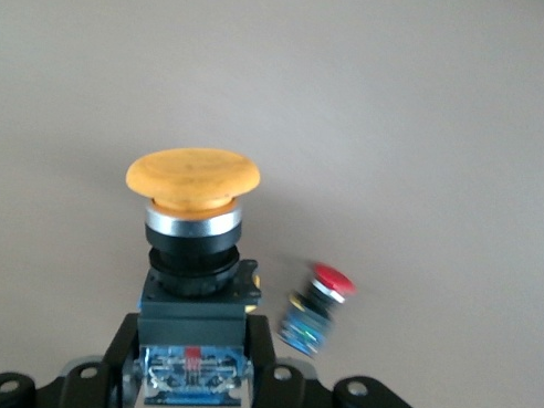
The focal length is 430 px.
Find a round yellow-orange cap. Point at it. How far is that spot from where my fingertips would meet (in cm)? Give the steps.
Where the fingertips would meet: pixel (199, 341), depth ~ 16.4 cm
Round yellow-orange cap: pixel (188, 180), depth ~ 12.0 cm
Forward = object depth - fingertip depth = 12.0 - 16.4 = -4.4 cm
Right of the fingertips ~ 0.0 cm
Down from the fingertips ~ -6.1 cm
Distance = sqrt(forward**2 + right**2 + down**2) = sqrt((-4.4)**2 + 0.0**2 + (-6.1)**2) = 7.5 cm
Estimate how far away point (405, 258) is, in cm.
40.4
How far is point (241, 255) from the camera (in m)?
0.414
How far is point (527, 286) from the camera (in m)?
0.399
